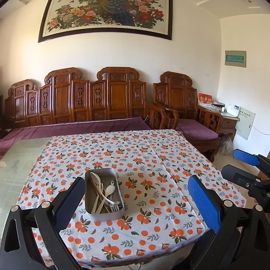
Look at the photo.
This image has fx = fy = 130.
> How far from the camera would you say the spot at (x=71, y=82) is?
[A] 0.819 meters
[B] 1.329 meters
B
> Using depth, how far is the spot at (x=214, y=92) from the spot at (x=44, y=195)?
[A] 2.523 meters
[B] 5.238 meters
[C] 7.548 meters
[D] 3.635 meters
A
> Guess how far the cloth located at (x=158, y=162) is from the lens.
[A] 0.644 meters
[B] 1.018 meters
A
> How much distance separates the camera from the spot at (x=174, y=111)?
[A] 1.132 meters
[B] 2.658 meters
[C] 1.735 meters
A
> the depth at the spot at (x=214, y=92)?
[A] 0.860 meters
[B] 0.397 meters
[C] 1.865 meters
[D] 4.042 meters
C
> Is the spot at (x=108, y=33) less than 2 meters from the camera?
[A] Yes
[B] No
A
